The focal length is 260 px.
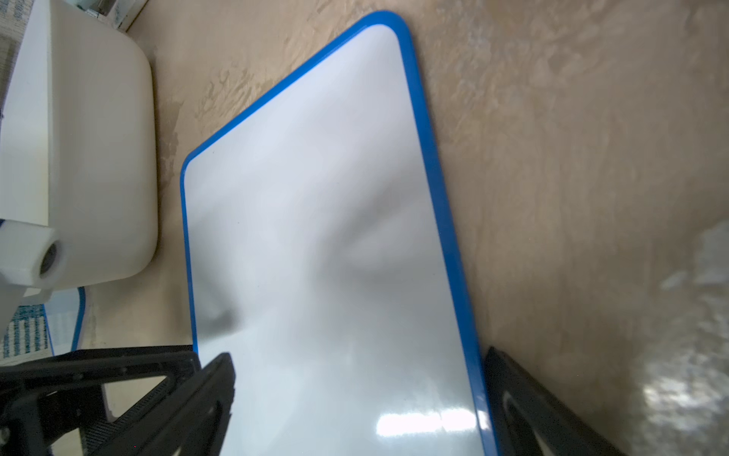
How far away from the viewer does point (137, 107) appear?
237mm

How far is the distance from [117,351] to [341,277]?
0.137 metres

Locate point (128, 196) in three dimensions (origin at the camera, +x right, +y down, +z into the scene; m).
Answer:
(-0.203, -0.024, 0.223)

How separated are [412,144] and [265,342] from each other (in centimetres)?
14.1

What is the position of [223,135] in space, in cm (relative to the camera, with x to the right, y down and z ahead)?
(-10.3, -6.3, 19.3)

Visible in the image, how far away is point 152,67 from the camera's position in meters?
0.270

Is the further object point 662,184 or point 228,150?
point 228,150

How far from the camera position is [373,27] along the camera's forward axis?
0.126 metres

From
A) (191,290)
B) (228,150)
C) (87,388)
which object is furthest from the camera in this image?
(191,290)

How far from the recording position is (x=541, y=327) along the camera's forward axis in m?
0.090

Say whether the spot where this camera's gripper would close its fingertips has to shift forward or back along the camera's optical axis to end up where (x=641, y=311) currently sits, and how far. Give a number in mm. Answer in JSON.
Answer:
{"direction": "back", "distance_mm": 18}

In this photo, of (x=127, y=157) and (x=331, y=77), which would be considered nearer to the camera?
(x=331, y=77)

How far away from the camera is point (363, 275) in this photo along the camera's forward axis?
0.127 meters

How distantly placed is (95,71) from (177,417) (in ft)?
0.920

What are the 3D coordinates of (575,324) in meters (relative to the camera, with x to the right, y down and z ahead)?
(0.072, 0.031, 0.086)

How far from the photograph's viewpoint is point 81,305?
39.9 cm

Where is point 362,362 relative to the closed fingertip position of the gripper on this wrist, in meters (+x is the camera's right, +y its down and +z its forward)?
(0.000, 0.012, 0.031)

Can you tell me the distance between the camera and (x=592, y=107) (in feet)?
0.274

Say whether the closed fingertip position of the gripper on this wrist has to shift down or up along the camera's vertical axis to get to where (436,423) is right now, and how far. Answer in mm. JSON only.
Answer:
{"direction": "down", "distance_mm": 26}

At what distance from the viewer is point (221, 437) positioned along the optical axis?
8.7 centimetres

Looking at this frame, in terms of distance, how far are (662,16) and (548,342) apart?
10.0 cm

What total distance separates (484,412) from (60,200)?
0.959 feet

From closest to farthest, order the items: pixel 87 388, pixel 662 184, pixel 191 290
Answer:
1. pixel 662 184
2. pixel 87 388
3. pixel 191 290

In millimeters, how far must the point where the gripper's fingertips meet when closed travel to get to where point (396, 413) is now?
39

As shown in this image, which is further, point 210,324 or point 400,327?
point 210,324

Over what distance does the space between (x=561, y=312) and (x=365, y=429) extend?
100 millimetres

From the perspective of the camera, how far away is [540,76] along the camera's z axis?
91 millimetres
